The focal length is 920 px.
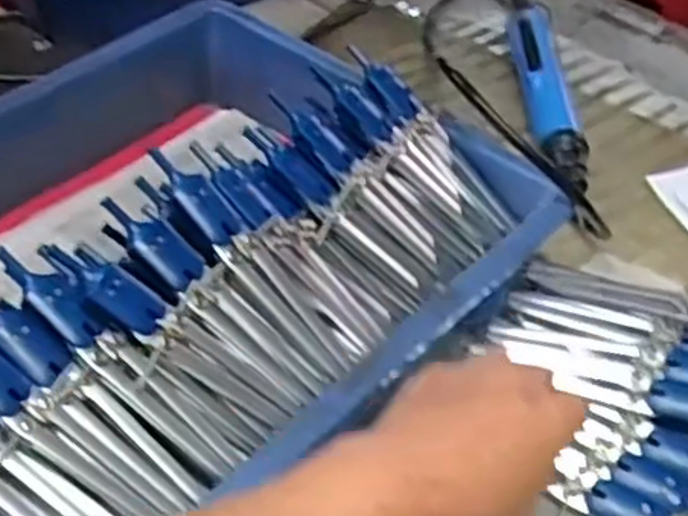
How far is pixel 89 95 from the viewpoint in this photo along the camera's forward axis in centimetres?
60.1

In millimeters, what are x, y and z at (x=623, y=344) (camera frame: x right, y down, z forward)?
(157, 49, 529)

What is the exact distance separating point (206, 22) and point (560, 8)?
373mm

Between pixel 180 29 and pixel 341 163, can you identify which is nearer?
pixel 341 163

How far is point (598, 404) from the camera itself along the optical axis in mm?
493

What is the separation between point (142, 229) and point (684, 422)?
292 millimetres

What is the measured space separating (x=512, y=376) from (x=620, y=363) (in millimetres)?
174

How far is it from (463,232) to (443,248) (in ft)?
0.057

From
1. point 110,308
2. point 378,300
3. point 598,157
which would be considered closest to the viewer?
point 110,308

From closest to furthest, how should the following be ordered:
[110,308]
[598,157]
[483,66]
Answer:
[110,308] → [598,157] → [483,66]

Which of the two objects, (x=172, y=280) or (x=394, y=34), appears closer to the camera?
(x=172, y=280)

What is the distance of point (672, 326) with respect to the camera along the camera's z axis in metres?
0.516

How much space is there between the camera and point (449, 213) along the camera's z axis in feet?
1.711

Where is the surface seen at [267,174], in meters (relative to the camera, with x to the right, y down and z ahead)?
(-0.040, -0.043, 0.477)

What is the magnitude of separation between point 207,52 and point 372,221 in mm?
220

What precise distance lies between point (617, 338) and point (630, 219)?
0.442 feet

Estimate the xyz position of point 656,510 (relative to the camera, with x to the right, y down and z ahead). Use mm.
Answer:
(150, 121, 447)

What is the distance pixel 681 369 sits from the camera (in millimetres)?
494

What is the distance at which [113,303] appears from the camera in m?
0.393

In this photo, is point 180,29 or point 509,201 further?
point 180,29

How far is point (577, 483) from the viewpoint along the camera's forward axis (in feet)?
1.500

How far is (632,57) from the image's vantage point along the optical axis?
0.814 metres

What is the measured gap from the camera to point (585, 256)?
60.1 centimetres
